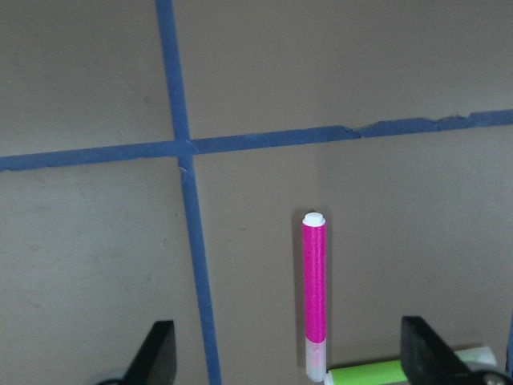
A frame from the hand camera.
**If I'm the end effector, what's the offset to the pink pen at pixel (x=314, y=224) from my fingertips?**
I'd say 25 millimetres right, 27 millimetres up and 91 millimetres forward.

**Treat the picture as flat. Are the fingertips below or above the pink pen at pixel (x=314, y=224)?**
The fingertips appear below the pink pen at pixel (x=314, y=224) in the picture.

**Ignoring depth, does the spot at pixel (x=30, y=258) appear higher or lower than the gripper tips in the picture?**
In the picture, the spot at pixel (x=30, y=258) appears higher than the gripper tips.

